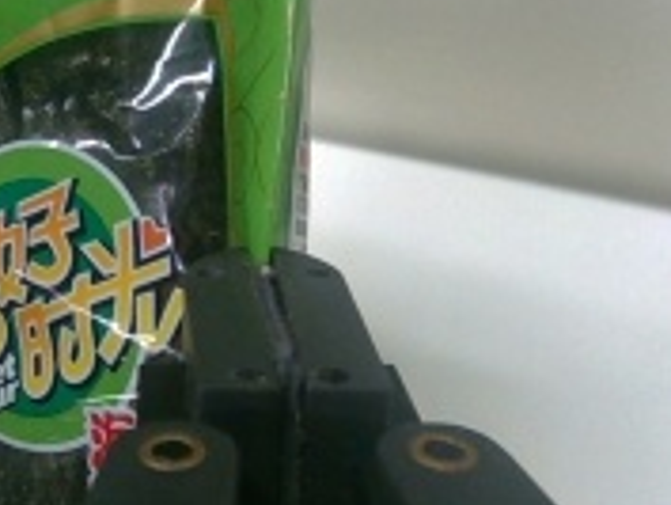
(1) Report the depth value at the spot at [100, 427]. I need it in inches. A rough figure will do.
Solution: ~5 inches
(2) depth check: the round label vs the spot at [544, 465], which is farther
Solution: the spot at [544, 465]
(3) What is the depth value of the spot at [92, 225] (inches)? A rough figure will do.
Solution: ~5 inches
